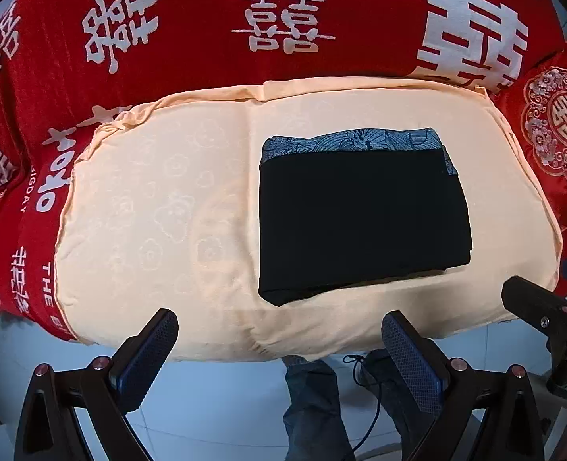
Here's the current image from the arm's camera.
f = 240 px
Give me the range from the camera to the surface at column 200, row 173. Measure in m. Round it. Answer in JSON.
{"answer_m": 0.39}
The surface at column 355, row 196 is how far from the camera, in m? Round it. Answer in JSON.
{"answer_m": 0.28}
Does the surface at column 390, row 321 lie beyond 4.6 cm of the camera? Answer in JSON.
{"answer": true}
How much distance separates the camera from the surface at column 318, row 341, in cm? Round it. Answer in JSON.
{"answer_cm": 34}
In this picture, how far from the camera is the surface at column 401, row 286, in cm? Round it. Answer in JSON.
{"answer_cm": 32}
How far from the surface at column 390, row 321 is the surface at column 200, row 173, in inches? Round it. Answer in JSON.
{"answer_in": 15}
